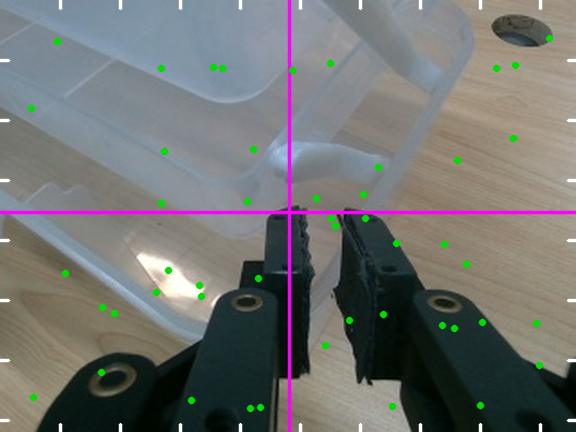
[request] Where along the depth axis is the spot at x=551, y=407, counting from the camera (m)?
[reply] 0.049 m.
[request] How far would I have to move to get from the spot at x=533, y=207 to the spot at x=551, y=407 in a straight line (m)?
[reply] 0.225 m.
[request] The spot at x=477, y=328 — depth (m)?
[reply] 0.065 m.
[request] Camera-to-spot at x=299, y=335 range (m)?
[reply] 0.081 m.
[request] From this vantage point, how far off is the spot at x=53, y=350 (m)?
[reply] 0.199 m.
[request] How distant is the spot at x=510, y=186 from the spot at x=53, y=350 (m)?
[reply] 0.281 m.
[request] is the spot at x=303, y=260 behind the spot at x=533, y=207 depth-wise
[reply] Nope.
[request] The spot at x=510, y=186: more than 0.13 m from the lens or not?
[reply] Yep.
